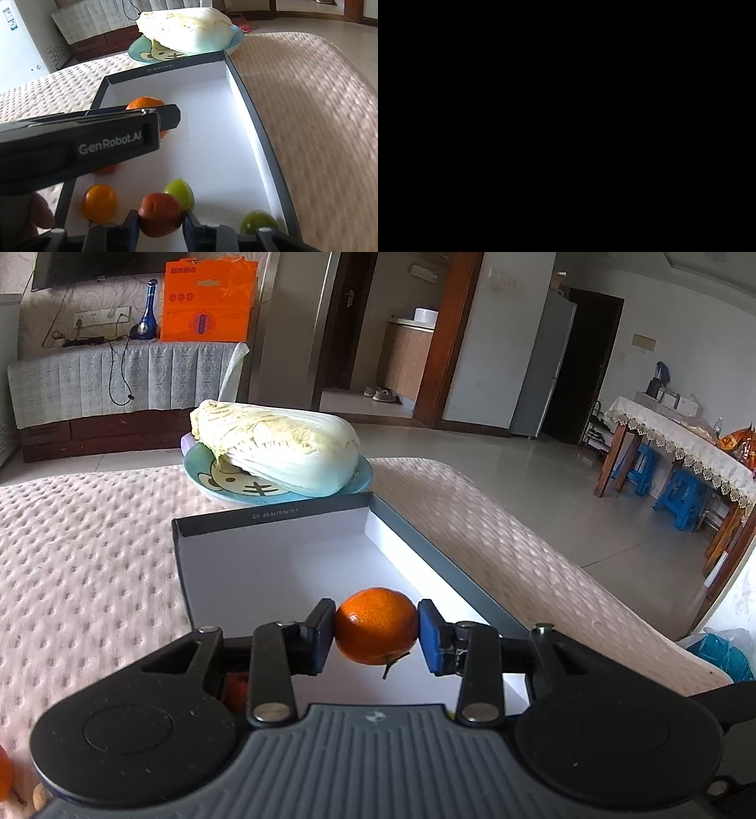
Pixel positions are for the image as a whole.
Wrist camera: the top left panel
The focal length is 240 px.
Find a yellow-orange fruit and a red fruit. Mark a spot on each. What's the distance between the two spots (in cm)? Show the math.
Yellow-orange fruit: at (99, 202), depth: about 19.2 cm
Red fruit: at (160, 219), depth: about 12.8 cm
Offset in the image plane: about 5.0 cm
Depth offset = 19.2 - 12.8 = 6.4 cm
Total distance = sqrt(offset in the image plane^2 + depth offset^2) = sqrt(5.0^2 + 6.4^2) = 8.1 cm
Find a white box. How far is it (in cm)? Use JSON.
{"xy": [259, 126], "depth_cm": 18.9}
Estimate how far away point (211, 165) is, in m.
0.224
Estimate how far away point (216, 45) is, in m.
0.330
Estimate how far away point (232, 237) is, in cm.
8.4
